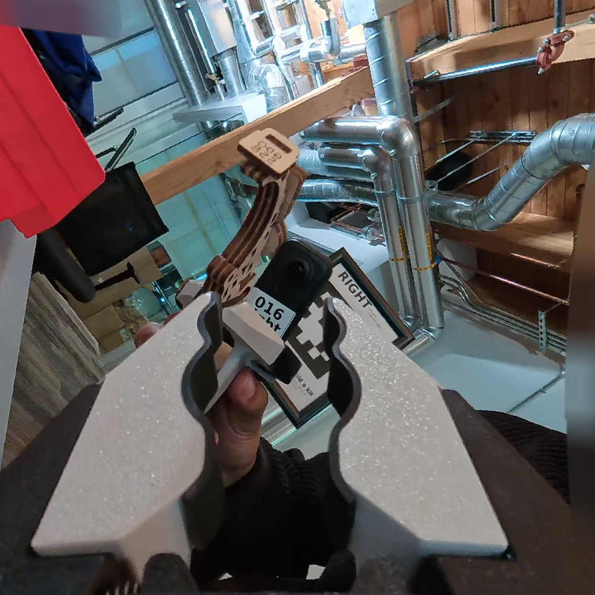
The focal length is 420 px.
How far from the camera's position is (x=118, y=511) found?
63 millimetres

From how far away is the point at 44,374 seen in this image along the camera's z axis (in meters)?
2.404

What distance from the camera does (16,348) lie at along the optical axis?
248 mm

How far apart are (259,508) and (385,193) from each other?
286.1 cm

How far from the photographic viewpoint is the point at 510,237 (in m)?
3.074

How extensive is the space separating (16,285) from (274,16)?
4694 mm

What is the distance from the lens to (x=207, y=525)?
6.9 cm

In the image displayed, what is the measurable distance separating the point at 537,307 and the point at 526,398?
77.2cm

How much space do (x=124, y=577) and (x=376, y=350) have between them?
0.072m

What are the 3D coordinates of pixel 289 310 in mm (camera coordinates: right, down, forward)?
(-7, 13, 329)

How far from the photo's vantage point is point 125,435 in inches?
3.04

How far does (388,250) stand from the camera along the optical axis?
3.247 meters

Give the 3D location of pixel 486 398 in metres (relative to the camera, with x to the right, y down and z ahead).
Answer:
(1.322, 0.731, 2.953)

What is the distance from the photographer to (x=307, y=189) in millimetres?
4190

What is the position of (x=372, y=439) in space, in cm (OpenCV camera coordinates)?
(1.4, 2.8, 7.9)

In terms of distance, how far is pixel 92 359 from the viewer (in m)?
3.723

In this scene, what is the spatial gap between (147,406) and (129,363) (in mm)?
17
